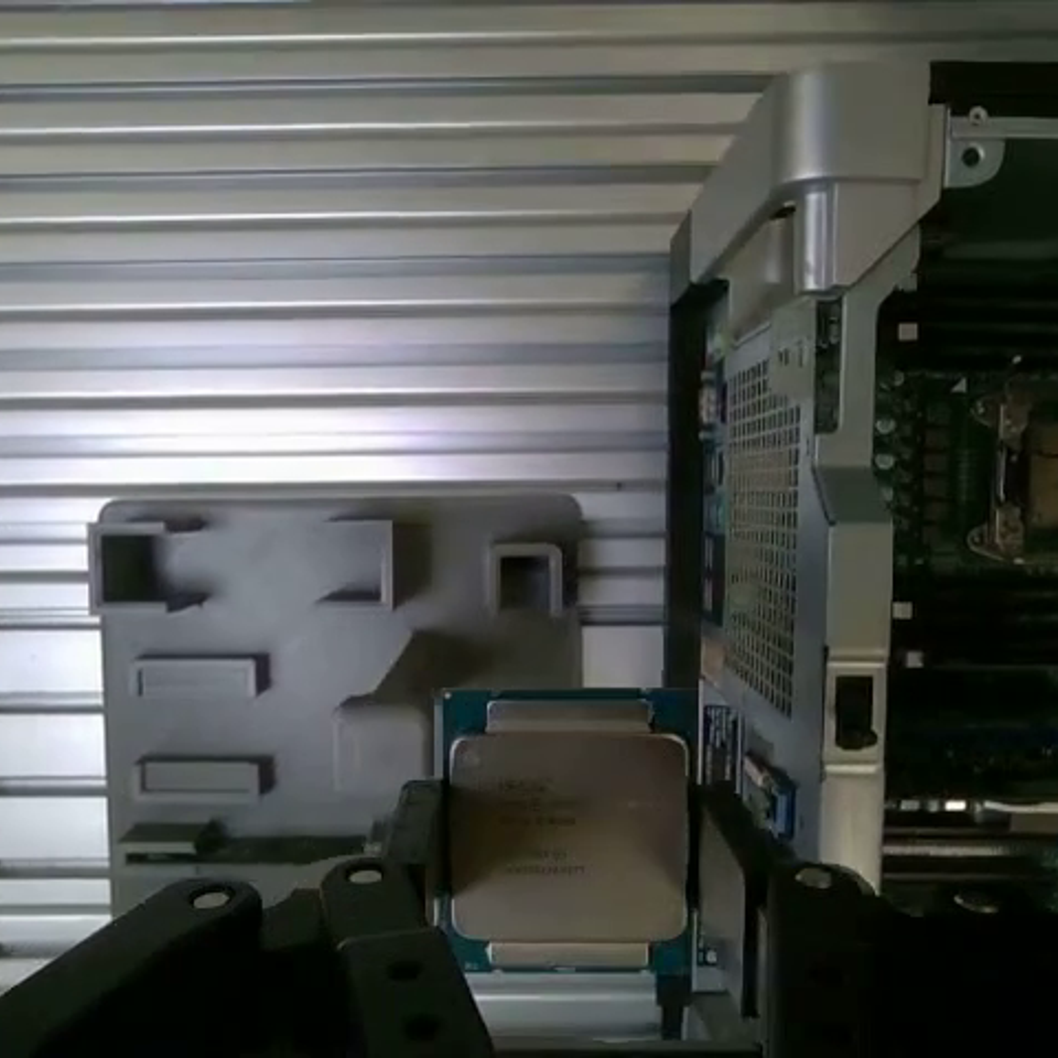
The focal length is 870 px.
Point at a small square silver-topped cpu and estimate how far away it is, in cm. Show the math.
Location: (565, 816)
Endpoints: (567, 730), (567, 942)
Span in the image = 942 − 730 = 212 px
Physical span ≈ 3.4 cm
Depth = focal length × physical span / span in the image = 870 × 3.4 / 212 = 14.0 cm
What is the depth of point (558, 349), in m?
0.386
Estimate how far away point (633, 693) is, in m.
0.150
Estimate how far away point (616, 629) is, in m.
0.394
